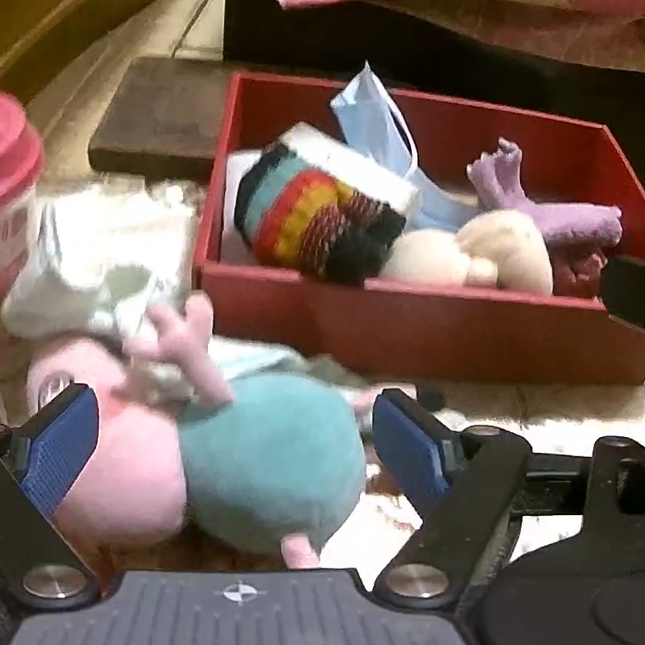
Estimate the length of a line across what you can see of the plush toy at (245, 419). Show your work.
True span ≈ 6.1 cm
Opposite edges: (188, 500), (279, 374)
Span in pixels = sqrt((279 - 188)^2 + (500 - 374)^2) = 155 px
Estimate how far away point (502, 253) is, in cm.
29.1
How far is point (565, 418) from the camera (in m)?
0.310
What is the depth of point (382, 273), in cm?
31.3
